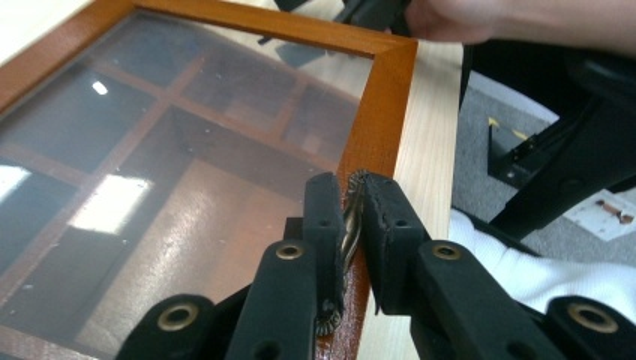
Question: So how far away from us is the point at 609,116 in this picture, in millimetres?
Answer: around 340 millimetres

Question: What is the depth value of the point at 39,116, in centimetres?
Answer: around 17.4 centimetres

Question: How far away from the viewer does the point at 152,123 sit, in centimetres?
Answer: around 18.2 centimetres

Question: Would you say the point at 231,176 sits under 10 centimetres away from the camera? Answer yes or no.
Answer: no

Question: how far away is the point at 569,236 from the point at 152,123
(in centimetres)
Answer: around 167.4 centimetres

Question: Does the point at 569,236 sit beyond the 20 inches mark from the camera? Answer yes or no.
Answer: yes

